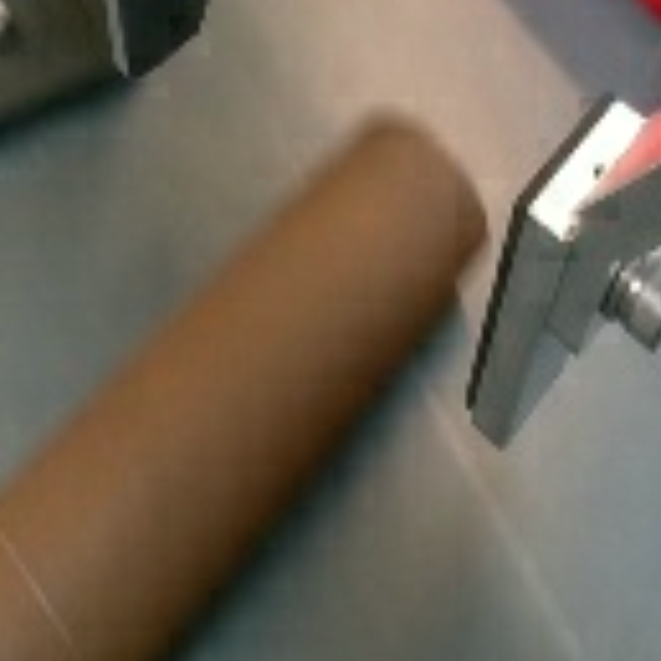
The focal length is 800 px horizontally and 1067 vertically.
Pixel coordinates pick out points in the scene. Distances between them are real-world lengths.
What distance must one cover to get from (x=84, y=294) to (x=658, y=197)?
11.8 centimetres

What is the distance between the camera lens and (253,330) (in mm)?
139

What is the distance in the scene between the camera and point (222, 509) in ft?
0.425

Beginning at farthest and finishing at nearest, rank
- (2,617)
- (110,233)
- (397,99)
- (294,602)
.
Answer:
(397,99) > (110,233) > (294,602) > (2,617)

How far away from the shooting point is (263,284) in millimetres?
144

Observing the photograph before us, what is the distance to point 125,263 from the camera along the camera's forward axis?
6.88 inches

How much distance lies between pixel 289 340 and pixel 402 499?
33 millimetres

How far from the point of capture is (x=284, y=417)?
137 millimetres

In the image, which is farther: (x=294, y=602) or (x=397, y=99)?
(x=397, y=99)

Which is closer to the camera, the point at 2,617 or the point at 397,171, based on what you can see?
the point at 2,617

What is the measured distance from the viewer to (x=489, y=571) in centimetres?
14.6

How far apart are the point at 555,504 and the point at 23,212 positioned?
4.91 inches

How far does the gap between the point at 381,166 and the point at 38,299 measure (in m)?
0.076

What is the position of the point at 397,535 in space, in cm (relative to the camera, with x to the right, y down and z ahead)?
(1.2, 2.8, 14.9)

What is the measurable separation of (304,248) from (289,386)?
2.2 centimetres

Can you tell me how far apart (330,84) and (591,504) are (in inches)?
3.98

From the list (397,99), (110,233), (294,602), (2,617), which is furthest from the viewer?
(397,99)

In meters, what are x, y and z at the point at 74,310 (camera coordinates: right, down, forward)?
(-0.055, -0.003, 0.168)

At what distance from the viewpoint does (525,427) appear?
0.161 metres

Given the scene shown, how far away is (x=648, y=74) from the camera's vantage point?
21.3cm

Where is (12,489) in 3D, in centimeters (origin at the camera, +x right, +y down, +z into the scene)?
(-5.1, 1.9, 12.5)

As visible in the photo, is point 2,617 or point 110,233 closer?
point 2,617

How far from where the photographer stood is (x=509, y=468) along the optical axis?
156 millimetres
